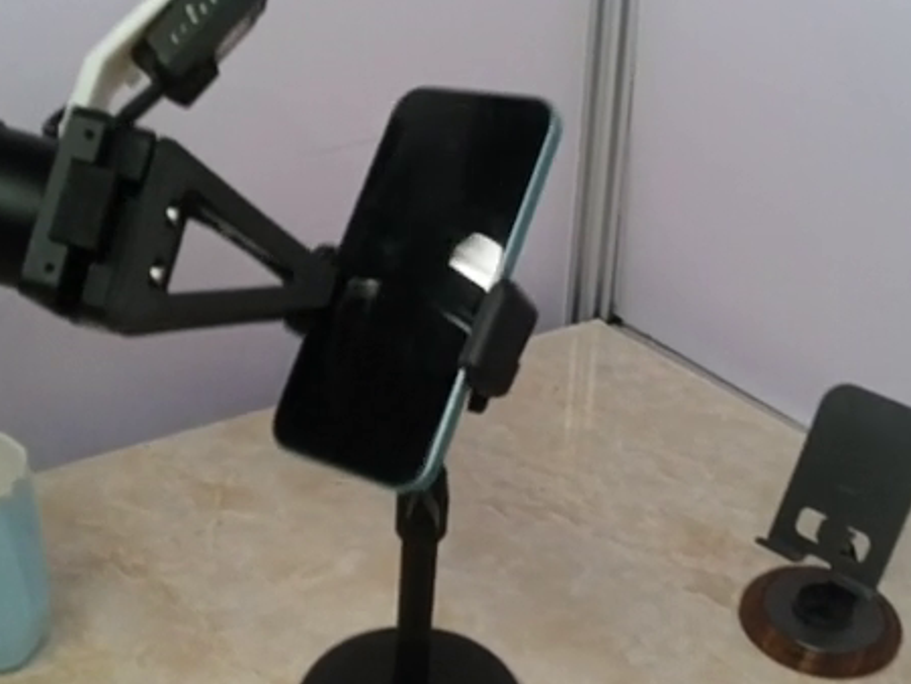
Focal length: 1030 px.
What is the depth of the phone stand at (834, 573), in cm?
54.7
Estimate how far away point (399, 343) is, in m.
0.354
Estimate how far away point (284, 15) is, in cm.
69.3
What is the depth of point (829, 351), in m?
0.764
